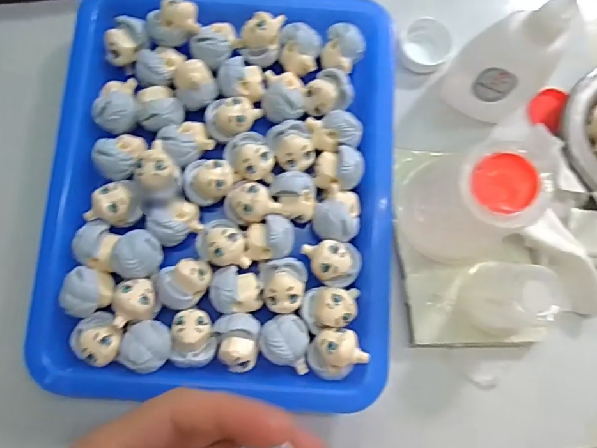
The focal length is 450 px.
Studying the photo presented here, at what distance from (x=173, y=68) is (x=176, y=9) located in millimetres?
30

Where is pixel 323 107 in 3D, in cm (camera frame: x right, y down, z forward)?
(1.3, -6.3, 24.7)

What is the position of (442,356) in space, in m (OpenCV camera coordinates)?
(0.077, 0.071, 0.251)

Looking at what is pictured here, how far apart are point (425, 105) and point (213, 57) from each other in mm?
128

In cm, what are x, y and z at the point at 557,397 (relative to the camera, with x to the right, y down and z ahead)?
(13.6, 9.1, 25.1)

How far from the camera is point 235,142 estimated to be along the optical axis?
0.24m

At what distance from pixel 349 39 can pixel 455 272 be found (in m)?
0.14

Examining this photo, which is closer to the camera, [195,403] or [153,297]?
[195,403]

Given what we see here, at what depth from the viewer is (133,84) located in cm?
24.5

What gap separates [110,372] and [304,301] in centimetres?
10.2

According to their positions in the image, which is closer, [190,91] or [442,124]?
[190,91]

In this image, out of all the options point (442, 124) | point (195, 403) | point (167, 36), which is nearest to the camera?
point (195, 403)

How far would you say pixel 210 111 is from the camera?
0.24 meters

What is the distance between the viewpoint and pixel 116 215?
0.22m

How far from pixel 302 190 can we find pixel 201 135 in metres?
0.06

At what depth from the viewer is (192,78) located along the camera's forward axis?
0.778 ft

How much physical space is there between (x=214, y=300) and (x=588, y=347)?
0.662 feet

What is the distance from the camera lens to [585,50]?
0.28 m

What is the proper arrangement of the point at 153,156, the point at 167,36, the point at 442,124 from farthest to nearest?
1. the point at 442,124
2. the point at 167,36
3. the point at 153,156

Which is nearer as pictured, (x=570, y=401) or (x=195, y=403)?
(x=195, y=403)

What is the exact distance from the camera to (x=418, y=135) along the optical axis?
0.28 metres

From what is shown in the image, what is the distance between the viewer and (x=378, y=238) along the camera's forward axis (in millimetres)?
233

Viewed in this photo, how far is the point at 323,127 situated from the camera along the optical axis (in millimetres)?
244
